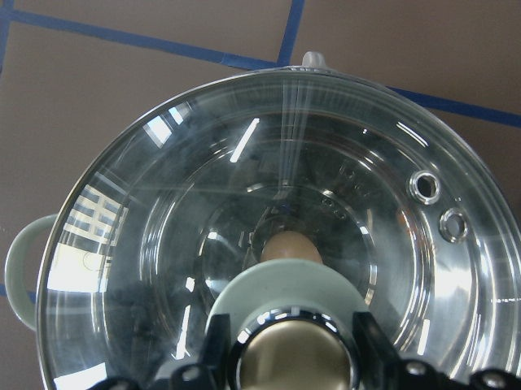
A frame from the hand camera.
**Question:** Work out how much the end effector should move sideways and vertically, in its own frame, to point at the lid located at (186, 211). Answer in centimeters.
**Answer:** left: 6.4 cm, then up: 3.8 cm

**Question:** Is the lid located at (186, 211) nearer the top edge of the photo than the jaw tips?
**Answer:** yes

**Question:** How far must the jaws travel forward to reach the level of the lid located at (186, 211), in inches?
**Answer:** 4.1 in

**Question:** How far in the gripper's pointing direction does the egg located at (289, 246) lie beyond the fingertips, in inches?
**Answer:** 4.1 in

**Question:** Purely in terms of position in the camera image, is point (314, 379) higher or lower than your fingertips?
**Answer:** lower

